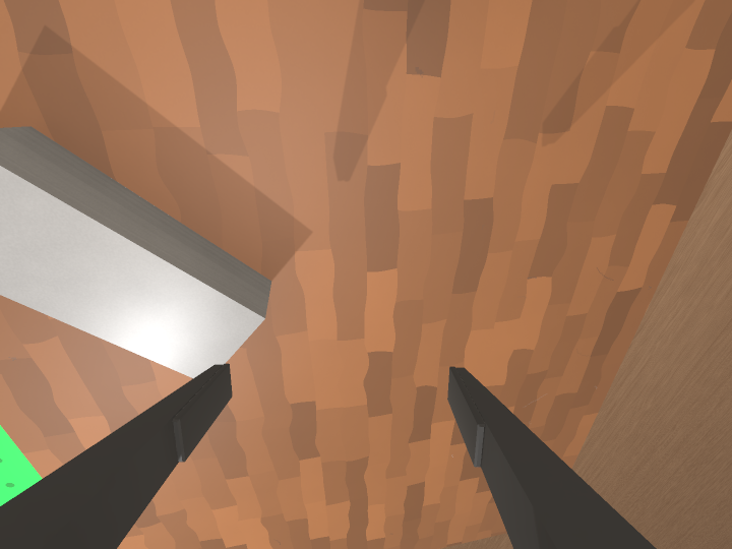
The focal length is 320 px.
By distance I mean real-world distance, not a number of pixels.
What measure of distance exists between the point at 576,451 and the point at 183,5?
1.394 feet

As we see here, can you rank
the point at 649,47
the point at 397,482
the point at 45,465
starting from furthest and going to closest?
the point at 397,482, the point at 45,465, the point at 649,47

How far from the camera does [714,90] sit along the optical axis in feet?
0.55

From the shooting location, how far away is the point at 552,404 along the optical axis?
0.27 metres

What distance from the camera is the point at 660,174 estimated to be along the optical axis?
0.601ft

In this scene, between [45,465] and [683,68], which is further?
[45,465]

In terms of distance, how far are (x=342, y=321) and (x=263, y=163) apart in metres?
0.10

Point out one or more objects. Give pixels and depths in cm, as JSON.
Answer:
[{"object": "block", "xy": [117, 261], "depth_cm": 11.7}]

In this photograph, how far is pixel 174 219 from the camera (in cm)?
14.6

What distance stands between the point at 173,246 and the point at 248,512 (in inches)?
9.44

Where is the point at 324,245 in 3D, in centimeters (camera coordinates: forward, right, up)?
(16.6, -2.1, 1.5)

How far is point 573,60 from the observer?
0.482 ft

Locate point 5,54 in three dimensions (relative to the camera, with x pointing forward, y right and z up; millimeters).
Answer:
(112, -127, 77)

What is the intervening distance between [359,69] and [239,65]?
0.05 meters

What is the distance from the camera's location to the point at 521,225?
18.2 cm

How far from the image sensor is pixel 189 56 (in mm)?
121

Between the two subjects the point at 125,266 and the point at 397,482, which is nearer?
the point at 125,266

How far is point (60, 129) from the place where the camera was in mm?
124
